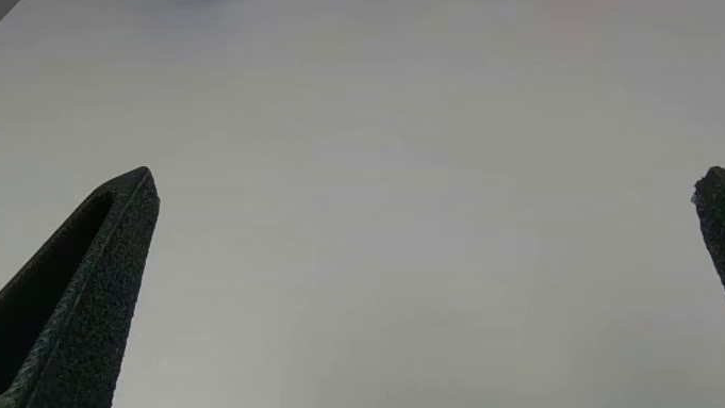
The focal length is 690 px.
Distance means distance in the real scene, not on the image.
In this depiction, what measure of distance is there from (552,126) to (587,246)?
90 millimetres

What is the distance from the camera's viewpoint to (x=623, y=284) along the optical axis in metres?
0.28

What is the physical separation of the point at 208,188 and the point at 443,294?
5.10 inches

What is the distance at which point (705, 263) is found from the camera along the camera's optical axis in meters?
0.28

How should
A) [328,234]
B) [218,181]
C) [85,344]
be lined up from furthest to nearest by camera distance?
[218,181] → [328,234] → [85,344]

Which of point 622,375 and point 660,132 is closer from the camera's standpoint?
point 622,375

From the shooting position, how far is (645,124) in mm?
361

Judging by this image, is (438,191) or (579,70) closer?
(438,191)

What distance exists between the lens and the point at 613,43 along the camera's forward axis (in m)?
0.43

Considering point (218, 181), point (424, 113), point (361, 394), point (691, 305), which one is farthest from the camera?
point (424, 113)

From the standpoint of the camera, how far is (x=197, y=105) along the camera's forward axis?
390 millimetres

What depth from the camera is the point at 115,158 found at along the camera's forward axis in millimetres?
356

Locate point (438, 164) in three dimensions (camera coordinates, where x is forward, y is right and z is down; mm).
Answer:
(342, 38, -19)

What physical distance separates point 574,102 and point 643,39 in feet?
0.30

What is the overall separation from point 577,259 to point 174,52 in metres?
0.29

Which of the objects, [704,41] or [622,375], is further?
[704,41]

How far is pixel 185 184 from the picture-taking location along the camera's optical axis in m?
0.34

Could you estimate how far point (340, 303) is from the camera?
276 mm

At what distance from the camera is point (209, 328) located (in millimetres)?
268

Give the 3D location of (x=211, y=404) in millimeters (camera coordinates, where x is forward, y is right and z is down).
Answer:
(243, -53, 71)

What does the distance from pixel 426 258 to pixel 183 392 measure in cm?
11.2

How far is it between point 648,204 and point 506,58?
145 mm

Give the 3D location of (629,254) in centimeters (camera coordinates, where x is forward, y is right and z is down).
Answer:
(28.9, 11.4, 2.1)
